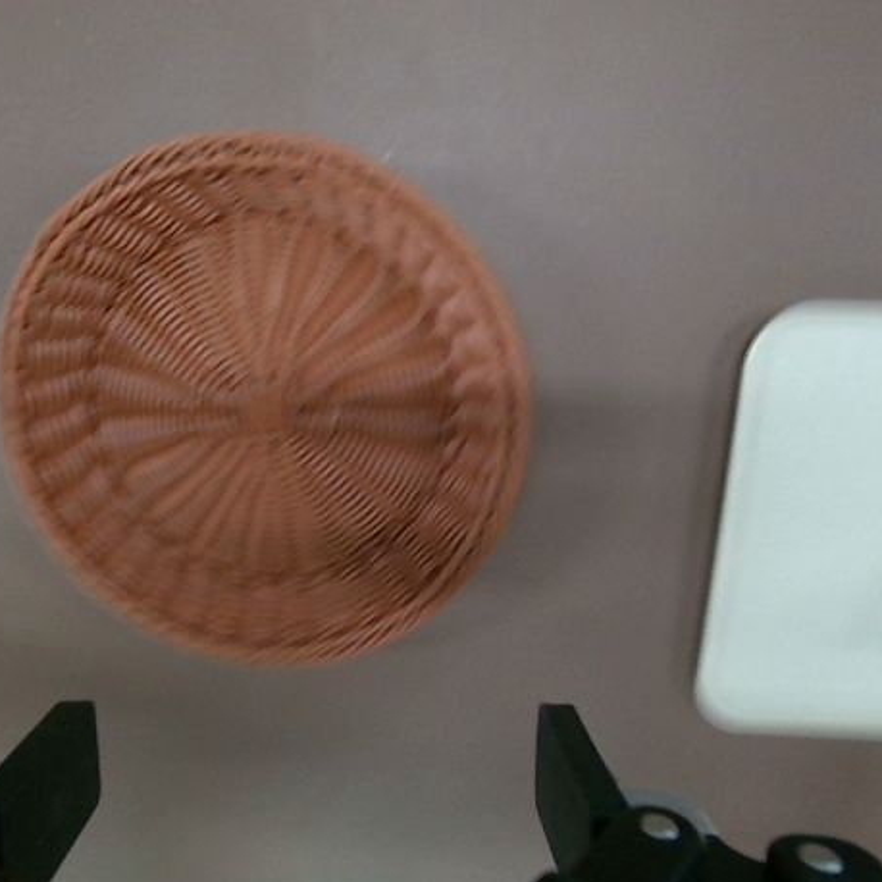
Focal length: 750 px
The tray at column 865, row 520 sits 416 millimeters from the gripper's fingertips.
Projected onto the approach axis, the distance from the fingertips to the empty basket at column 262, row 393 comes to 292 millimeters.
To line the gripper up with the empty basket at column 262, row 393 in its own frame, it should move 55 millimeters left and 51 millimeters up.
